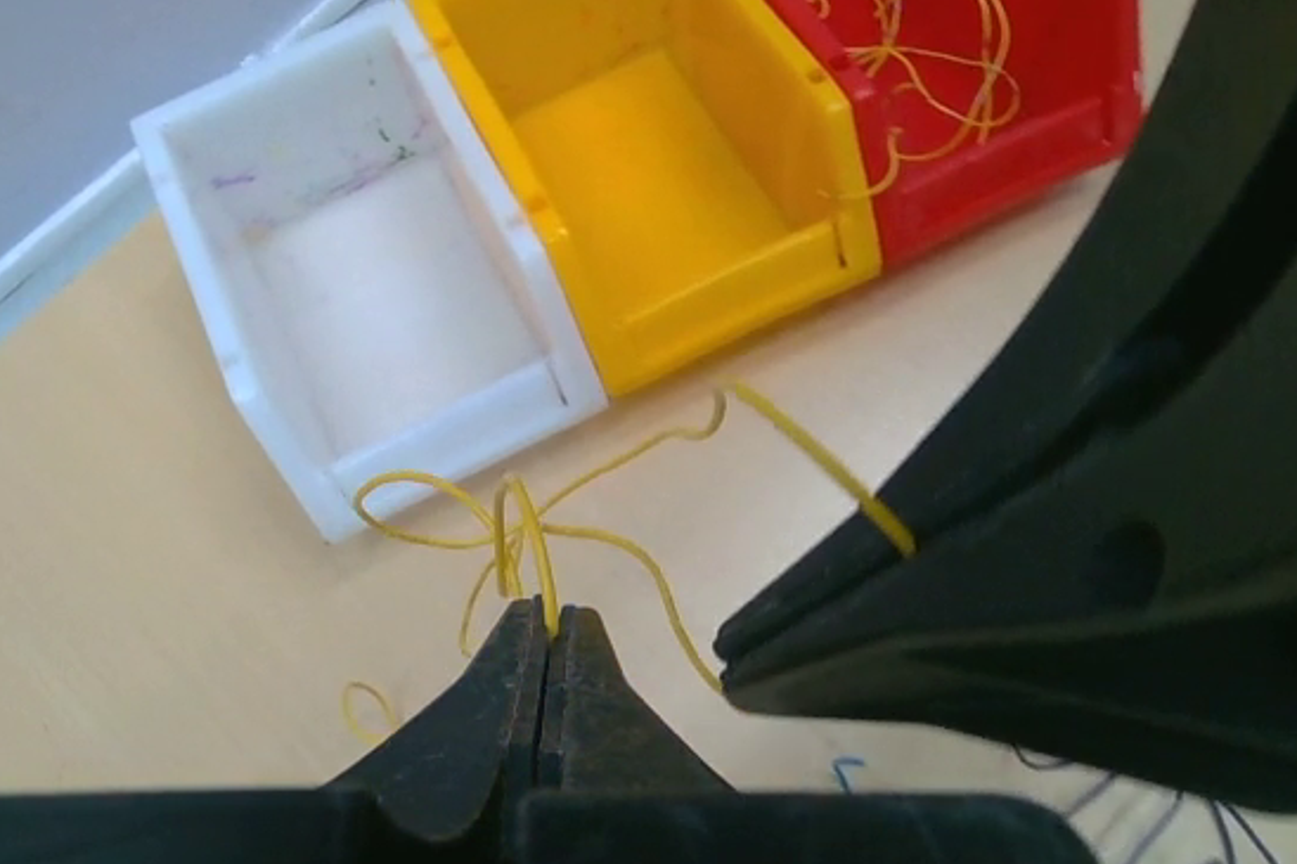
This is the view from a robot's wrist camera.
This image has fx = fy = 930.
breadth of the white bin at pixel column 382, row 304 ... 11.8cm
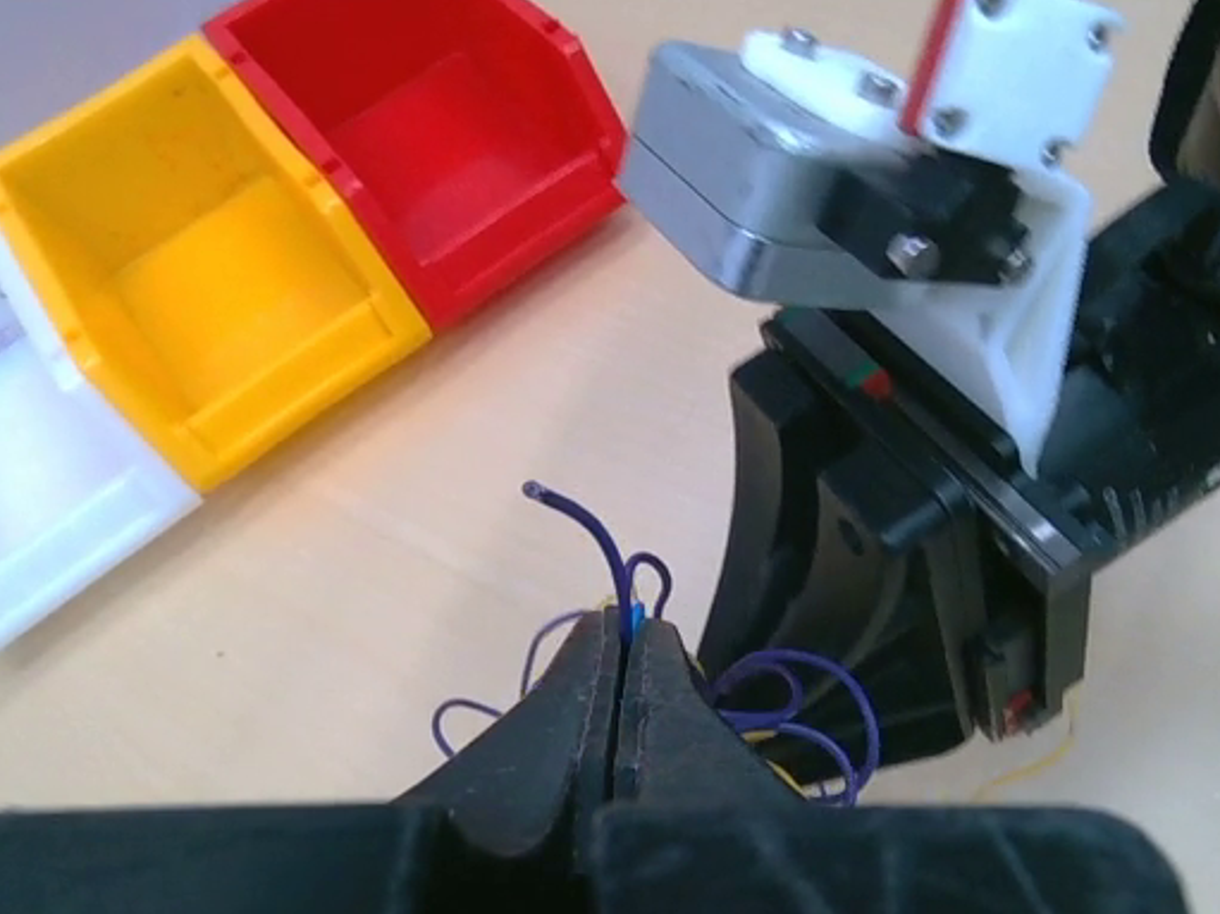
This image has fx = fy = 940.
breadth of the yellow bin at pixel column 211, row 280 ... 12.0cm
